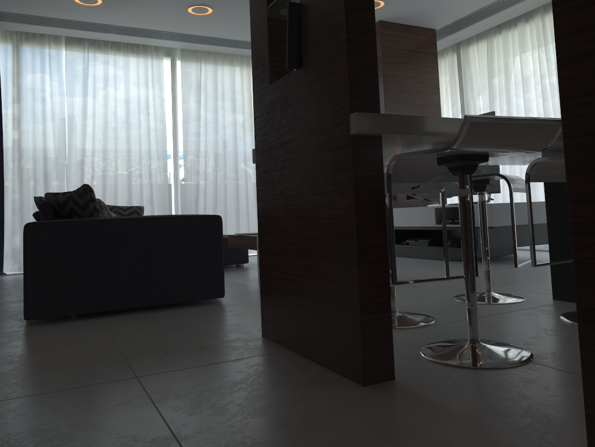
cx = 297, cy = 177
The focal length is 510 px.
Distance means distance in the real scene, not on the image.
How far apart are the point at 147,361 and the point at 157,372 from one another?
0.15 meters

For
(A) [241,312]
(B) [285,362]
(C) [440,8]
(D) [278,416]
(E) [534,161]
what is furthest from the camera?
(C) [440,8]

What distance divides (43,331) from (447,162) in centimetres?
193

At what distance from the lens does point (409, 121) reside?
1.52 metres

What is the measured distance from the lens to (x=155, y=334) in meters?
2.17

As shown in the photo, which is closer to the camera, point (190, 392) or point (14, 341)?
point (190, 392)

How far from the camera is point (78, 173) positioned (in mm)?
5722

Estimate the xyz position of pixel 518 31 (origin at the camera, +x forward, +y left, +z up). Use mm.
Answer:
(5748, -2469, 1631)

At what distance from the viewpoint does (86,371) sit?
1.67 metres

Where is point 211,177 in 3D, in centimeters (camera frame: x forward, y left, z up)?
(636, 107, 0)

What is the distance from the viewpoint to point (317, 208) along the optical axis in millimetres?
1640

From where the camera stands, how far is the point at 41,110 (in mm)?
5583

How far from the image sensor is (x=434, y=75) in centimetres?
588

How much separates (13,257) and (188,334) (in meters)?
4.12

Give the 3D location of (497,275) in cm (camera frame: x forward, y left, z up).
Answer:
(357, -139, -68)

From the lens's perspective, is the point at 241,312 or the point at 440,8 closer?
the point at 241,312

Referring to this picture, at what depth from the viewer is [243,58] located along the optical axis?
6.69 meters

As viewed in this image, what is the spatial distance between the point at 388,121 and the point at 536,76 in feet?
15.7

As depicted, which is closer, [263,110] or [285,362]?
[285,362]

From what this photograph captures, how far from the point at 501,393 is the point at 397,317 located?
885 millimetres

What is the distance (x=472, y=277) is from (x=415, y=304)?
3.21 ft

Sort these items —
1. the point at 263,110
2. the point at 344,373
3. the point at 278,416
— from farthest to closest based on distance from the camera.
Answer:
the point at 263,110 > the point at 344,373 > the point at 278,416

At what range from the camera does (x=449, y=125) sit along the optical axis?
1594mm
